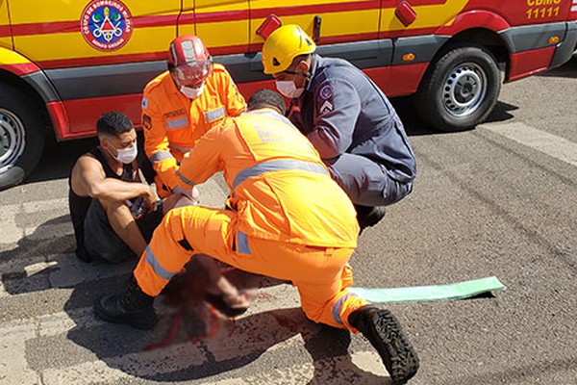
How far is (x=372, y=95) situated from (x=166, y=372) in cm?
196

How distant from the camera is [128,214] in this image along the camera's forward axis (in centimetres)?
400

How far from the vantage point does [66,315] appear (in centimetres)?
378

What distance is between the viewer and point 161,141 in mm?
4469

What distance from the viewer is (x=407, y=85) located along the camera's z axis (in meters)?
6.21

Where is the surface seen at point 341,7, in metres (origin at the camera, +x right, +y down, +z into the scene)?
(0.44, -1.51, 5.60)

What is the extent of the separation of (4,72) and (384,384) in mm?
3585

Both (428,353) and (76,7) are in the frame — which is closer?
(428,353)

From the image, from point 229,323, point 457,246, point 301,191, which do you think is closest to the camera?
point 301,191

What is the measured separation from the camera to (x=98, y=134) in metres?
3.94

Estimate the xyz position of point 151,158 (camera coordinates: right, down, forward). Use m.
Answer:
(-0.89, -0.22, 4.45)

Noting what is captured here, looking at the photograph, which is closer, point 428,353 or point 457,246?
point 428,353

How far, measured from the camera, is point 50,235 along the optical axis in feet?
15.3

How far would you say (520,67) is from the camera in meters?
6.56

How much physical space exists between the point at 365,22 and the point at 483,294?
8.93ft

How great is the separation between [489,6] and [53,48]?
376 centimetres

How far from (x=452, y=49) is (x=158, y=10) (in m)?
2.77

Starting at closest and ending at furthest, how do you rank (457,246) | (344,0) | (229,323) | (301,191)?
(301,191) → (229,323) → (457,246) → (344,0)

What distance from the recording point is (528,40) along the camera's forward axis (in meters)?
6.46

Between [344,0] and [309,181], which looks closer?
[309,181]

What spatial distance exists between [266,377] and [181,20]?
294cm

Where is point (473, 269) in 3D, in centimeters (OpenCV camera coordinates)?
(115, 48, 427)

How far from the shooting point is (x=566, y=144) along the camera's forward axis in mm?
6254
